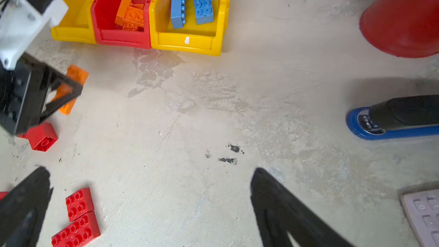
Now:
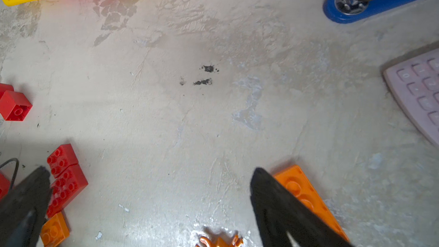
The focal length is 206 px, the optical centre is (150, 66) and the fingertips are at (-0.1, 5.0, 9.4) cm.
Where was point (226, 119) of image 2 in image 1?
[247, 204]
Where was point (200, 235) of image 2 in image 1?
out of view
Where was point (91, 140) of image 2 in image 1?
[111, 190]
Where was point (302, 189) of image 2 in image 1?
out of view
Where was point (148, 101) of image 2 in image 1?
[172, 165]
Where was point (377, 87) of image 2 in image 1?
[395, 210]
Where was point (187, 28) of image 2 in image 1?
[218, 103]
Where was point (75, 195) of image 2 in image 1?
[86, 243]
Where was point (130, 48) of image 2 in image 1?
[162, 108]
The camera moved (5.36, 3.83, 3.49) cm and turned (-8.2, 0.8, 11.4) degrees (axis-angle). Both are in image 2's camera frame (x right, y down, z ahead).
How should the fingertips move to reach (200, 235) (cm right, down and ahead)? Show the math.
Match in image 1: out of view, so can't triangulate
Depth ≈ 23.0 cm
Right of the camera ≈ 5.6 cm
Down from the camera ≈ 17.7 cm
From the fingertips = (right, down, depth) - fingertips = (5.6, 17.7, 23.0) - (-0.1, 5.0, 9.4) = (5.7, 12.7, 13.6) cm
Between the fingers? no
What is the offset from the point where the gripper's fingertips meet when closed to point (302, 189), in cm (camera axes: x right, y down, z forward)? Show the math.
Match in image 1: out of view, so can't triangulate
Depth ≈ 19.8 cm
Right of the camera ≈ 14.7 cm
Down from the camera ≈ 11.1 cm
From the fingertips = (right, down, depth) - fingertips = (14.7, 11.1, 19.8) - (-0.1, 5.0, 9.4) = (14.8, 6.1, 10.4) cm
Between the fingers? no
